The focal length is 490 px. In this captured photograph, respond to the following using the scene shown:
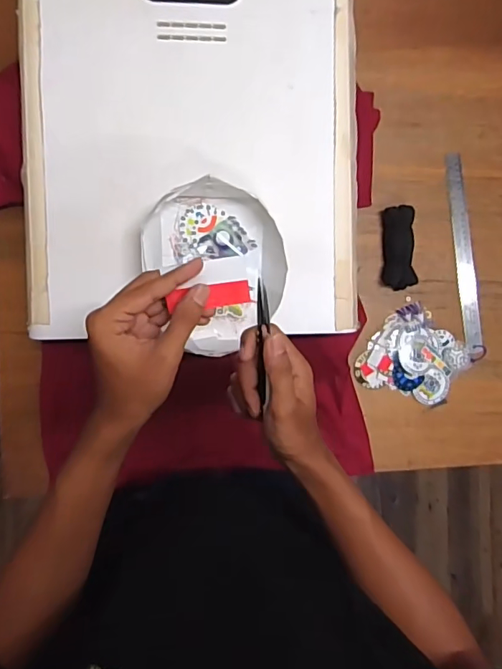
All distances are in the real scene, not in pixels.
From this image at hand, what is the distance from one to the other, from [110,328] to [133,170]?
288 millimetres

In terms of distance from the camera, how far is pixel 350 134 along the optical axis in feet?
2.021

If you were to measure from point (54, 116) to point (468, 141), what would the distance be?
64.1 cm

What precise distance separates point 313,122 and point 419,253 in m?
0.292

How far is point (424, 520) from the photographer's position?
5.371 ft

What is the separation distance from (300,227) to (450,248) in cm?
32.8

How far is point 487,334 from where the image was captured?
82.3 cm

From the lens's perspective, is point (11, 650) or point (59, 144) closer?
point (11, 650)

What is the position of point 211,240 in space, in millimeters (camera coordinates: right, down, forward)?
(-48, -113, 587)

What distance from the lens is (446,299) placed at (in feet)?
2.651

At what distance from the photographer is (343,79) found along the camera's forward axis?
24.13 inches

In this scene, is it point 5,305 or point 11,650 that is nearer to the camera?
point 11,650

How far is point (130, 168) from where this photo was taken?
1.940 feet

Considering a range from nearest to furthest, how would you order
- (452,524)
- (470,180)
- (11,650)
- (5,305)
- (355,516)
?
(11,650) < (355,516) < (5,305) < (470,180) < (452,524)

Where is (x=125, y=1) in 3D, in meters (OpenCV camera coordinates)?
(-0.151, -0.400, 0.588)

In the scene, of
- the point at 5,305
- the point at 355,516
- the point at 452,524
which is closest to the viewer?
the point at 355,516

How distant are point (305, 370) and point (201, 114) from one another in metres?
0.357

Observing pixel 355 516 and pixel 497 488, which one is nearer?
pixel 355 516

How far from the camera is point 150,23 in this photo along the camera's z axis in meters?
0.591

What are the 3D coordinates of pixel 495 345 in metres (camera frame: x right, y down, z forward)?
(0.413, 0.019, 0.831)

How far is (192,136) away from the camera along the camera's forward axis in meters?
0.597

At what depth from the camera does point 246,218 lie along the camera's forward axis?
0.594 metres
